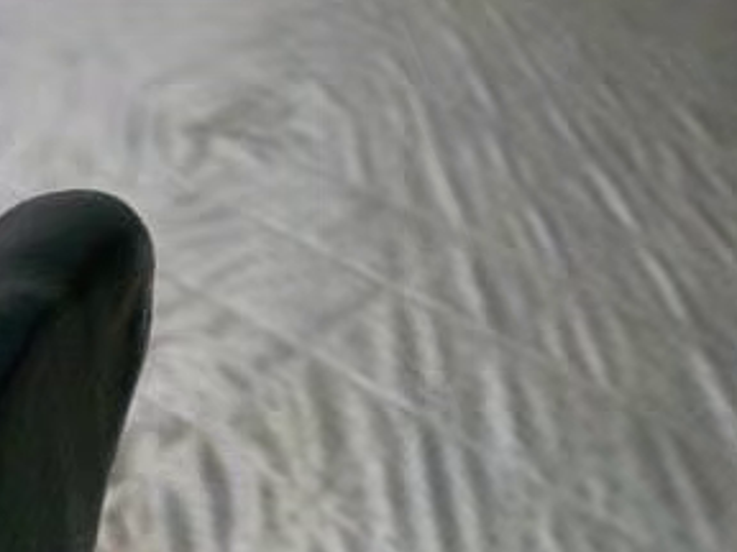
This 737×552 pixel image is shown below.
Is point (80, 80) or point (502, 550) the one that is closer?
point (502, 550)

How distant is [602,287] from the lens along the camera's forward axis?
768 millimetres

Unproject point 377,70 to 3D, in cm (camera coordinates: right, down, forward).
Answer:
(0.9, -20.6, 103.1)

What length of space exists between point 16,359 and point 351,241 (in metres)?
0.726

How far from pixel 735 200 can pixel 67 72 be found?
2.045 feet

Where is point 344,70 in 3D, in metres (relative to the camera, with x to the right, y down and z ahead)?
(-0.024, -0.205, 1.027)

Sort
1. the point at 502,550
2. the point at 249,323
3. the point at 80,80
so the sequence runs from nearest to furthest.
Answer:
the point at 502,550 → the point at 249,323 → the point at 80,80

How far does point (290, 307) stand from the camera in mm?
734

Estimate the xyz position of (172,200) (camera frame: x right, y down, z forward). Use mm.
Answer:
(-155, -61, 833)

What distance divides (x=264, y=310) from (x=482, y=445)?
0.612 feet

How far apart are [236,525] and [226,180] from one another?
0.351 metres

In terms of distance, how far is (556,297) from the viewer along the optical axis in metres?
0.754

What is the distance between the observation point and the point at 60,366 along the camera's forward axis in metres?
0.080

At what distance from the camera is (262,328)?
28.18 inches

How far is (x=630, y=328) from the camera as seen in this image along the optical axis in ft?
2.399

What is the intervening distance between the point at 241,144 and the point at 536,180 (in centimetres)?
25.5

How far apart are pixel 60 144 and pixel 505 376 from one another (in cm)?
44.5

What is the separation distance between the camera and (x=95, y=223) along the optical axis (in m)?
0.094

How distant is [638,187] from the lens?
0.878 m

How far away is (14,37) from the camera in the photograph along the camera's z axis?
105.0 cm

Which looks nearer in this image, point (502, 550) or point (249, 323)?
point (502, 550)

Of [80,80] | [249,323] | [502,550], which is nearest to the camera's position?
[502,550]

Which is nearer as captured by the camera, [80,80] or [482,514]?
[482,514]
